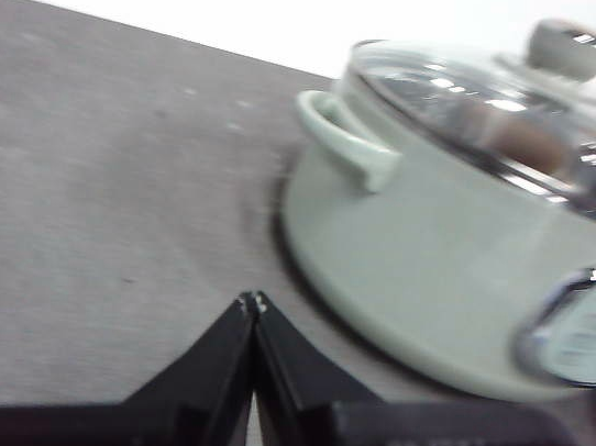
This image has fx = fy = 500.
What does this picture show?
A pale green pot-like cooker with side handles and a clear lid sits on a dark grey surface, with the tips of a black gripper at the bottom of the view.

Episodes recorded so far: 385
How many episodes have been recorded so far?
385 episodes have been recorded so far.

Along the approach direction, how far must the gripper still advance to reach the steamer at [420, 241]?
approximately 11.6 cm

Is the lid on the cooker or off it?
The lid is on the cooker.

